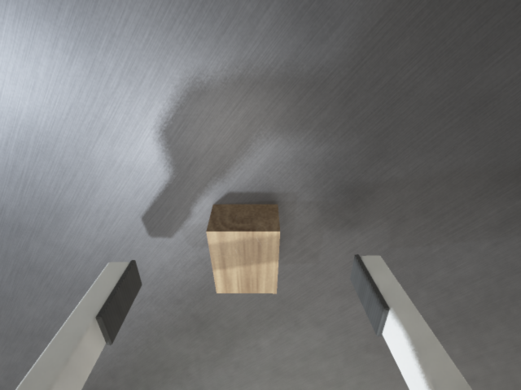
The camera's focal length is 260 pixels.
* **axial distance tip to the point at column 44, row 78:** 7 mm.
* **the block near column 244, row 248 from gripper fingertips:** 12 mm.
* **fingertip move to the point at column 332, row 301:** Right by 46 mm, down by 44 mm, forward by 22 mm.
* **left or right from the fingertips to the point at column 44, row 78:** Left.
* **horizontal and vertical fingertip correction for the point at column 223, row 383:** Left by 23 mm, down by 160 mm.
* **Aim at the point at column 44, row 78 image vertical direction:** Up.
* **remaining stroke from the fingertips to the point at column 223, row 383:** 44 mm.
